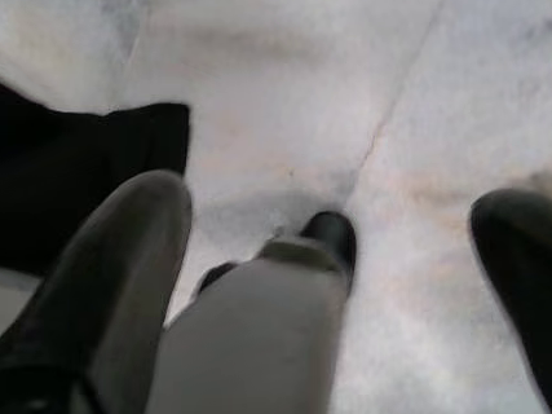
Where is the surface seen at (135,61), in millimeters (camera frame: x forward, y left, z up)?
(643, 177, 181)

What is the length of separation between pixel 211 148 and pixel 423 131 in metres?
0.253

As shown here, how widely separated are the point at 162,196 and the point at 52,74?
648 millimetres

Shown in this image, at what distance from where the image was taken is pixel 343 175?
0.624m

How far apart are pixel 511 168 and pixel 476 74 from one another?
0.379 ft

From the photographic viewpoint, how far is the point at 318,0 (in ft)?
2.003

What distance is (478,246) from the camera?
0.101 meters

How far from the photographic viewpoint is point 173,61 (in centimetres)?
63.7

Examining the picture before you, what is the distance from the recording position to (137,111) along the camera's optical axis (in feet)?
2.118

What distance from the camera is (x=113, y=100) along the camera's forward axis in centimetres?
65.0

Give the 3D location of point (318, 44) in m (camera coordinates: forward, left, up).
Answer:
(0.615, -0.050, 0.191)

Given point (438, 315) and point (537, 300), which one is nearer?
point (537, 300)

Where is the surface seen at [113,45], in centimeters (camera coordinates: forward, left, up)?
(64.5, 20.5, 20.2)

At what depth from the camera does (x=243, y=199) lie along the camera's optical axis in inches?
25.19

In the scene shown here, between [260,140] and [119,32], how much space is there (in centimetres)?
22.3

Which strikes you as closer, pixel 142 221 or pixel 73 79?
pixel 142 221

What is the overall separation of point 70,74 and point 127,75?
7.7cm

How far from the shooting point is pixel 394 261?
626 mm

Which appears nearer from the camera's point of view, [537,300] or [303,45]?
[537,300]

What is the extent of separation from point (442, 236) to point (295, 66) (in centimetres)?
26.6

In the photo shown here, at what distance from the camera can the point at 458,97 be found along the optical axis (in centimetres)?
60.2
